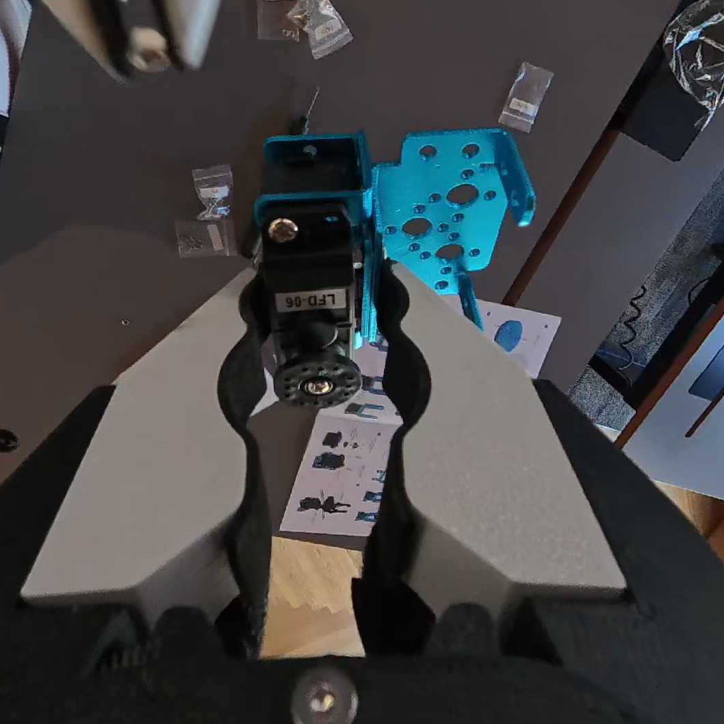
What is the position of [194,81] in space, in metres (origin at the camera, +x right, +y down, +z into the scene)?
(-0.164, -0.272, 0.503)

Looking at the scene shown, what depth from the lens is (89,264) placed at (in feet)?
1.869

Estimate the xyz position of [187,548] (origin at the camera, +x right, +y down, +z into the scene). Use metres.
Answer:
(-0.022, 0.022, 0.068)

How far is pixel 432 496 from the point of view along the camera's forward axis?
7.7 centimetres

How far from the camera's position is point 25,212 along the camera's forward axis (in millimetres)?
527

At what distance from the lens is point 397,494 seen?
76 mm

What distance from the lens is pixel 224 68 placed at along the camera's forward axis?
503 millimetres

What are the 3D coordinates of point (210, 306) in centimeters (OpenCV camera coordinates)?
(-3.2, -1.2, 11.3)

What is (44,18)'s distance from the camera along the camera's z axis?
1.471 ft

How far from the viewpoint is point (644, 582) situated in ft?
0.223

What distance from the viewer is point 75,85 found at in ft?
1.577

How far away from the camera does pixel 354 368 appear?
0.126 metres
